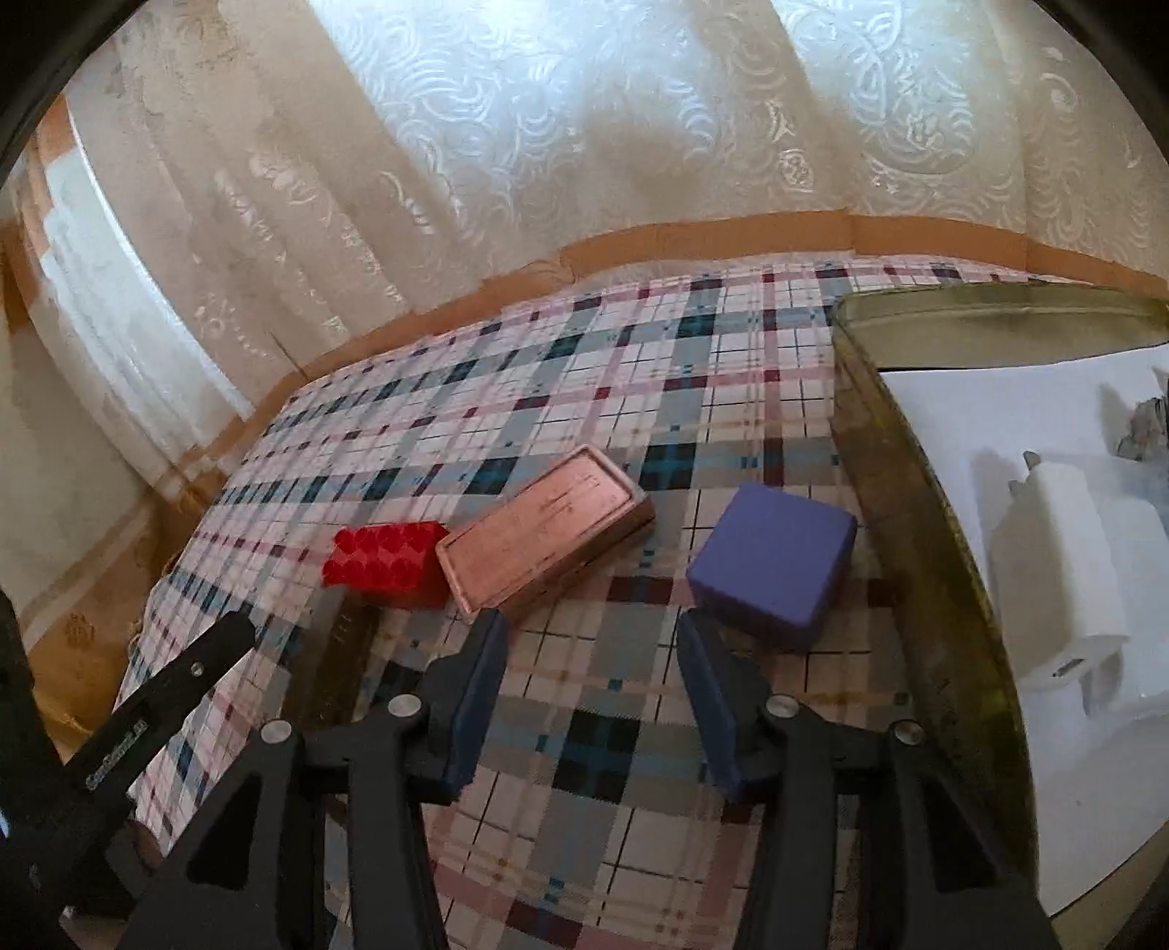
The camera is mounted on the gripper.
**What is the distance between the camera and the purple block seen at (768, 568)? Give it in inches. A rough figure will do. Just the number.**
4

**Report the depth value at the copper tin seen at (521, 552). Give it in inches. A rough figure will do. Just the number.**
6

